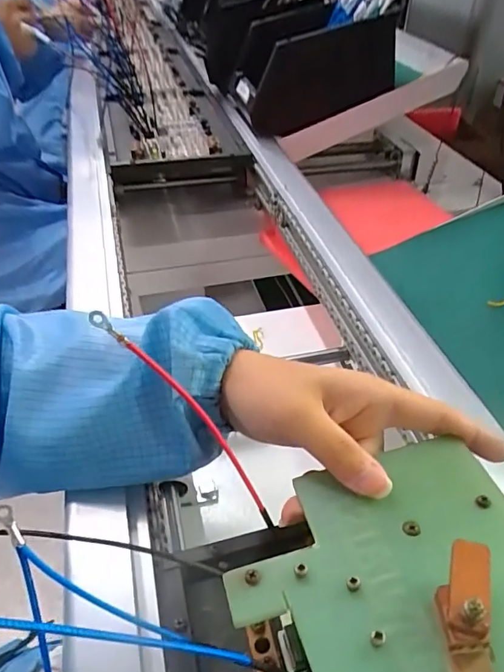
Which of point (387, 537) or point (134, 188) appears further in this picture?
point (134, 188)

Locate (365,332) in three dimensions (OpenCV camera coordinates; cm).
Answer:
(10.6, 0.0, 43.1)

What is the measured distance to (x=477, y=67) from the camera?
2311mm

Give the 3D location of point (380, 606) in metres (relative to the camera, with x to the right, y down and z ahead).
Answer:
(0.050, 0.106, 0.167)

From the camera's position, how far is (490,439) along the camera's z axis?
22.7 centimetres

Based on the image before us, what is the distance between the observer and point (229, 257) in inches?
31.98

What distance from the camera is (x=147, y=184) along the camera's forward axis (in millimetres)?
843

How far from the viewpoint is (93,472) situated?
282 mm

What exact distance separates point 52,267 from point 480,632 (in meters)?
0.953

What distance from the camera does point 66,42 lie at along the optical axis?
2.798 feet

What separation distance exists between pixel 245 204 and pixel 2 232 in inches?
17.16

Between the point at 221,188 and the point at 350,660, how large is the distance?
2.716ft

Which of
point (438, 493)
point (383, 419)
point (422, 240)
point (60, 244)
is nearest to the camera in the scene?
point (438, 493)

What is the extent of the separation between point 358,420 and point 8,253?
875 millimetres

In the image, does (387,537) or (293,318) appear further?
(293,318)

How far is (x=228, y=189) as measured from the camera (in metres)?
0.890

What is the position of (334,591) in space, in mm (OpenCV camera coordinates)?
(34, 103, 174)

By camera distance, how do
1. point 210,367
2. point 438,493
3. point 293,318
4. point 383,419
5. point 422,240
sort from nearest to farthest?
point 438,493
point 383,419
point 210,367
point 422,240
point 293,318

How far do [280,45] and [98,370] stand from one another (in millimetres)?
655

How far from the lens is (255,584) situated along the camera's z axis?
0.591 feet

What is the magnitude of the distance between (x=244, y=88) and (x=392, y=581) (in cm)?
78.2

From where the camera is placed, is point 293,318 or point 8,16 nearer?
point 293,318

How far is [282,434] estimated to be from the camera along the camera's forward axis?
23.0 centimetres
